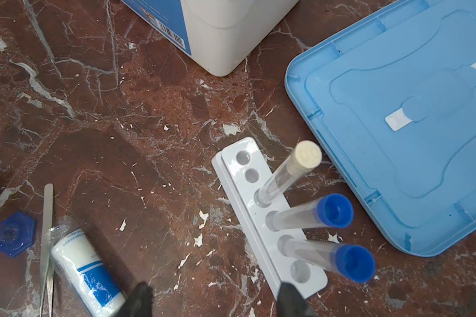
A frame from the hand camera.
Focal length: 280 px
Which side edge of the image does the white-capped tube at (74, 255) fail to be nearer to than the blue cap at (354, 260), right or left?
right
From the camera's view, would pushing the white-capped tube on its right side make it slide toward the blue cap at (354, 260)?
no
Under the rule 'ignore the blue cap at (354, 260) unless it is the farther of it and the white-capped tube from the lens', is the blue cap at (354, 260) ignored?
yes
